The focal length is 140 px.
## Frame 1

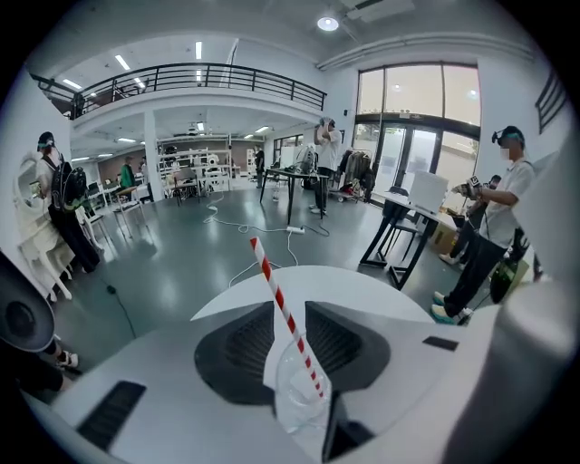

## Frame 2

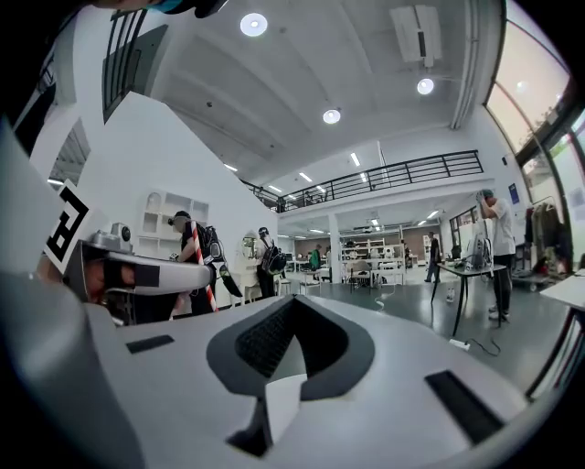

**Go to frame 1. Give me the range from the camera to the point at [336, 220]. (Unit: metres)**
2.43 meters.

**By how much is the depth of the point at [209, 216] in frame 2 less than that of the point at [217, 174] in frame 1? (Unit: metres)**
2.40 meters.

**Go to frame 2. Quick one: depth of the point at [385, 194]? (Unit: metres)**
3.65 meters.

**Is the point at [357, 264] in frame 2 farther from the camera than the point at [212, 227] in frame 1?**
Yep.

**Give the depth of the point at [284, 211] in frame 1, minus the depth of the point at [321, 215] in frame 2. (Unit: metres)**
-2.54 meters.

